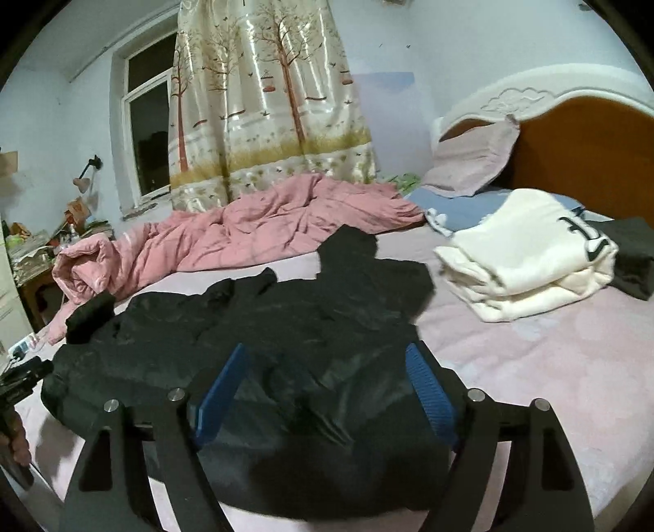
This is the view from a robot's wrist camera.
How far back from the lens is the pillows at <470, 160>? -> 73.3 cm
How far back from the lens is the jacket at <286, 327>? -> 32.8 cm
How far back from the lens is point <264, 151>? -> 119.4 cm
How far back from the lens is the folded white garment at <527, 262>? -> 23.9 cm
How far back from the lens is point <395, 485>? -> 10.2 cm
